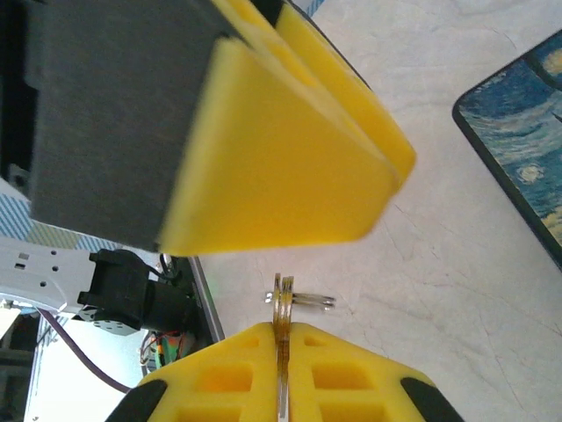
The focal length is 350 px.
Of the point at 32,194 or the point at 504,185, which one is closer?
the point at 32,194

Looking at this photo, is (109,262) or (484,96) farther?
(109,262)

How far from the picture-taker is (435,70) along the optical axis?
0.354 metres

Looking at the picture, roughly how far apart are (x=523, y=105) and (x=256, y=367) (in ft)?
0.695

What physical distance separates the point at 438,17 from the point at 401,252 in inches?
10.69

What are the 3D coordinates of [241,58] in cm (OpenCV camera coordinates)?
(-0.5, -2.0, 4.4)

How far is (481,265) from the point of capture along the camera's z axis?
25.6cm

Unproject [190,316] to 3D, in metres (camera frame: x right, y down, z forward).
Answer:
(-0.116, 0.141, 0.464)

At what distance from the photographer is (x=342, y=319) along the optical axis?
1.041 feet

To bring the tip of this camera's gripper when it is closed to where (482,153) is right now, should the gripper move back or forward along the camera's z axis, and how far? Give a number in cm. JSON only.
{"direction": "forward", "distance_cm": 10.8}

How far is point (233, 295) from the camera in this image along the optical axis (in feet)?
1.428

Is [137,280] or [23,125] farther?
[137,280]

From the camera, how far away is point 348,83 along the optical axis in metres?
0.095

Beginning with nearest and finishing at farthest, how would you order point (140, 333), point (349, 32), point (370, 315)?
point (370, 315) → point (349, 32) → point (140, 333)

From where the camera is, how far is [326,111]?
0.189 ft

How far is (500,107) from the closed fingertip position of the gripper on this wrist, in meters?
0.196

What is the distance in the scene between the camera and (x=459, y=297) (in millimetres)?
258

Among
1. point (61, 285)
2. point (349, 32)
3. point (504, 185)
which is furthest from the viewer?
point (349, 32)

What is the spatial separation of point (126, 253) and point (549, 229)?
402 mm

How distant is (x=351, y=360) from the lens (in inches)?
2.74

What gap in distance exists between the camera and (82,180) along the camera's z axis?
0.059m

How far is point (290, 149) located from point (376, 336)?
0.274 m

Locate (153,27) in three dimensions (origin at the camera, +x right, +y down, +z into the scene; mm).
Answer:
(-17, -25, 46)

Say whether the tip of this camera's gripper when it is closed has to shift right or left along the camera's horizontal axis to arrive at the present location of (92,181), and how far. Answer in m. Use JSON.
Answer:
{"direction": "left", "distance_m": 0.033}

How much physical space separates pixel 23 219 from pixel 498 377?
2.369 ft

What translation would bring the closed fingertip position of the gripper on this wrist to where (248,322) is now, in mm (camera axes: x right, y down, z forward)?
(-35, 92, 307)

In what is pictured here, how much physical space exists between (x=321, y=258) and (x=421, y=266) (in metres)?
0.106
